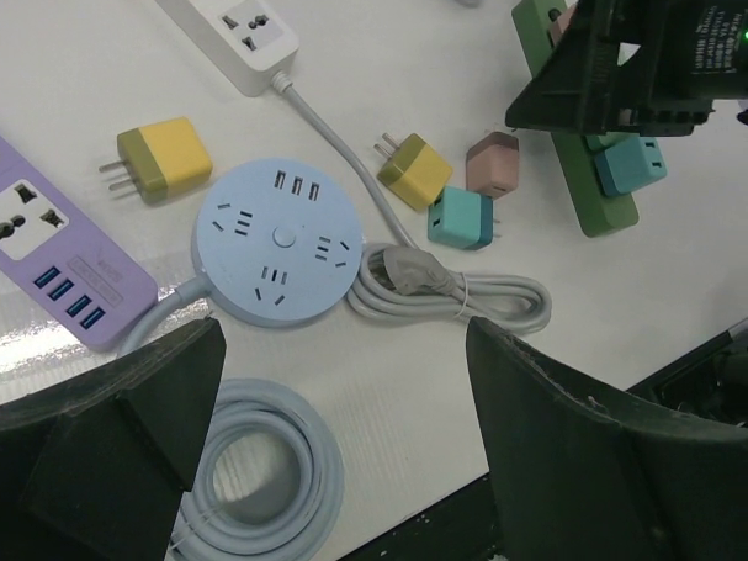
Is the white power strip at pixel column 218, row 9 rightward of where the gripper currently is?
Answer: nope
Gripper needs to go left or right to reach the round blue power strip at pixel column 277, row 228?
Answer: The answer is left.
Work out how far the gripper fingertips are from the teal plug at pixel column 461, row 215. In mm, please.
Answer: 241 mm.
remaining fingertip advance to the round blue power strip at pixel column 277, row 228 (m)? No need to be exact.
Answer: The round blue power strip at pixel column 277, row 228 is 0.13 m ahead.
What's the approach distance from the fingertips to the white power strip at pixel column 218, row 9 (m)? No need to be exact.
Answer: Close to 0.26 m.
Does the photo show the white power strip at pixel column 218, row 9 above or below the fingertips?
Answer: In the photo, the white power strip at pixel column 218, row 9 is above the fingertips.
